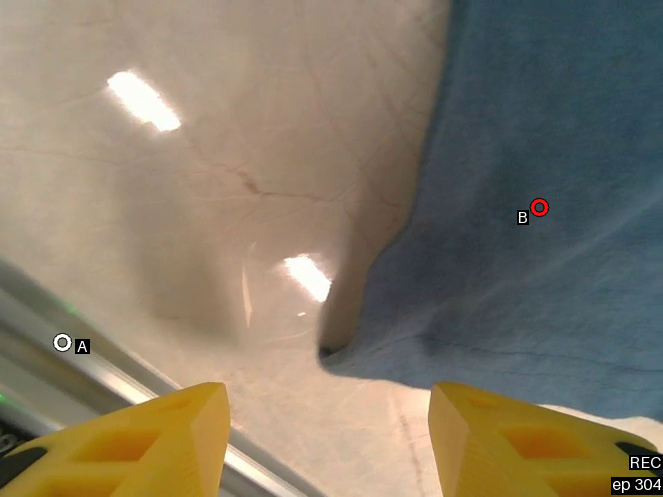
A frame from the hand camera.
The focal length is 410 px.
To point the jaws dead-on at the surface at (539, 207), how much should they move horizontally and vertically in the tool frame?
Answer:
For a straight-on approach to the surface at (539, 207), shift the end effector 4.4 cm right and 4.3 cm up.
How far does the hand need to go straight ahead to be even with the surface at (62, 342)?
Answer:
The gripper's remaining advance to be level with the surface at (62, 342) is 1.4 cm.
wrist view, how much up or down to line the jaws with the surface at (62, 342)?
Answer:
The end-effector-frame vertical offset from the gripper line to the surface at (62, 342) comes out to 0.6 cm up.
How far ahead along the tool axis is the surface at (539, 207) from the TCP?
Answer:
Along where the gripper points, the separation between its tips and the surface at (539, 207) is 1.2 cm.
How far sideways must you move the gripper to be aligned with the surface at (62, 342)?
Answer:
Seen from the wrist camera, the surface at (62, 342) is offset from the fingertips by 6.7 cm left.
